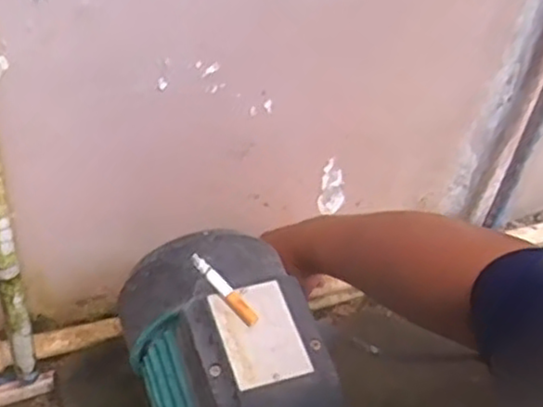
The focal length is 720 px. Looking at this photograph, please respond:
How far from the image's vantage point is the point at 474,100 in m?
0.764

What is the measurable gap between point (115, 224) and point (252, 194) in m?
0.141

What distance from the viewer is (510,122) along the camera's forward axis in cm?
82.1

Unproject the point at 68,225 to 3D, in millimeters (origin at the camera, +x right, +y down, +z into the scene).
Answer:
(-189, 21, 657)

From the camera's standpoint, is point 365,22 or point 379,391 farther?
point 379,391

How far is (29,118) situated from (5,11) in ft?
0.309

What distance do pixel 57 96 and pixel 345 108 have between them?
291 millimetres

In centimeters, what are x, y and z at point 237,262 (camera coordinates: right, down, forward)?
(-2.6, 4.4, 53.2)

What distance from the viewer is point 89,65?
0.543 m

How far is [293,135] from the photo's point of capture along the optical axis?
697 mm

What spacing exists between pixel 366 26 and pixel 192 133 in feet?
0.598

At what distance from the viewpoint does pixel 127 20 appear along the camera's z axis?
52.3 cm

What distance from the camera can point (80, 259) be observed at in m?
0.692

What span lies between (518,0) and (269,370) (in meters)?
0.440

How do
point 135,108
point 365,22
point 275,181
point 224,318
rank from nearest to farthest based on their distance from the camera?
point 224,318, point 135,108, point 365,22, point 275,181

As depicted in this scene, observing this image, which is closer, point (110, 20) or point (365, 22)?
point (110, 20)

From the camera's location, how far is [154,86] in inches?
22.92

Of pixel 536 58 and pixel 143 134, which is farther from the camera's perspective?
pixel 536 58

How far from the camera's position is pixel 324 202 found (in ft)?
2.561

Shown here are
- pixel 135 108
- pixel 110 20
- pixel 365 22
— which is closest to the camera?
pixel 110 20

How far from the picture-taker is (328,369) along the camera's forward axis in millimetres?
450

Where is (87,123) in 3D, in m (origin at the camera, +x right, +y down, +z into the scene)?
(-0.151, -0.065, 0.584)
